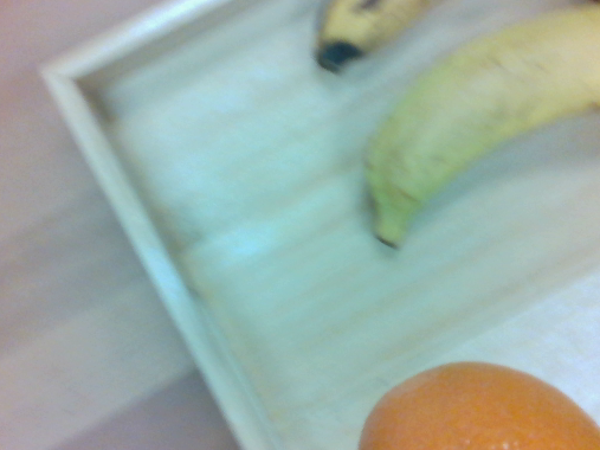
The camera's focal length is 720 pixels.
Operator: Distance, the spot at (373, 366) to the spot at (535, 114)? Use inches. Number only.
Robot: 4.7
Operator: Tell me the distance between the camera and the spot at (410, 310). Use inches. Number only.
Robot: 11.8
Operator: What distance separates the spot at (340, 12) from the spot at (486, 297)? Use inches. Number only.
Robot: 5.2
